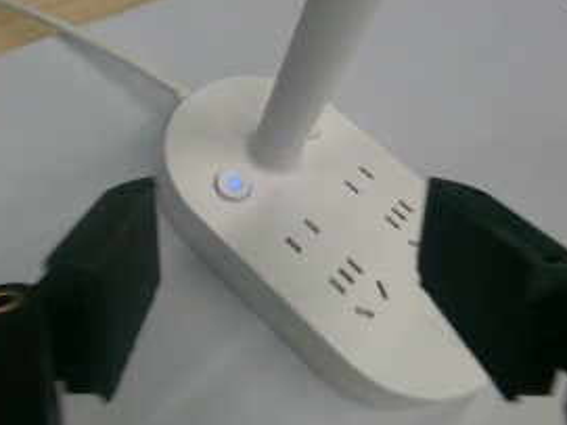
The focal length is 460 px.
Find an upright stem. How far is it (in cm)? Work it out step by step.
Pixel: (323, 45)
Opposite edges: (297, 26), (353, 55)
Span in the image = √((353 - 297)² + (55 - 26)²) = 63 px
Physical span ≈ 2.1 cm
Distance from the camera = focal length · physical span / span in the image = 460 · 2.1 / 63 = 15.3 cm
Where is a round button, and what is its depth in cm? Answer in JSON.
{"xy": [231, 185], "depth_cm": 19.5}
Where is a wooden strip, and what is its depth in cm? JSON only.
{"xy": [13, 9], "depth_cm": 27.7}
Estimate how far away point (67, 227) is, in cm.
20.3
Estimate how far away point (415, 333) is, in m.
0.180
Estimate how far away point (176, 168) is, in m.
0.197
